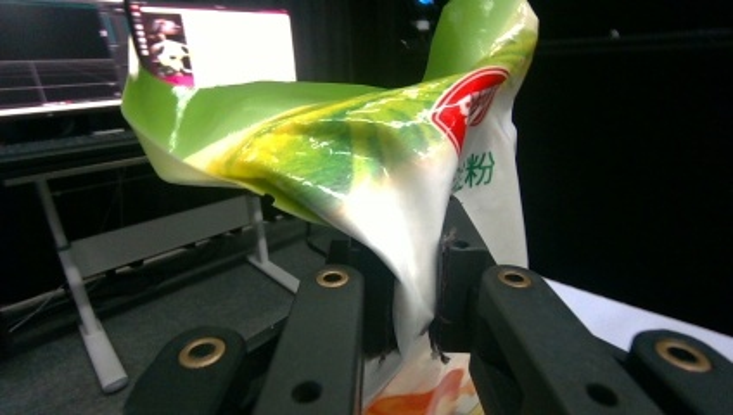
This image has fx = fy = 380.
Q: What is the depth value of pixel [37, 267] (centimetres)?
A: 157.5 cm
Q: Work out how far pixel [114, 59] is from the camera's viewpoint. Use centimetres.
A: 128.6 cm
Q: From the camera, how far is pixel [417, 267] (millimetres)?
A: 84 mm
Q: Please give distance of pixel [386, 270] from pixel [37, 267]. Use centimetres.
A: 205.8 cm
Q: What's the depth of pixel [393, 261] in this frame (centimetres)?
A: 8.1 cm
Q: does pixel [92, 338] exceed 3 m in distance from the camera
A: no
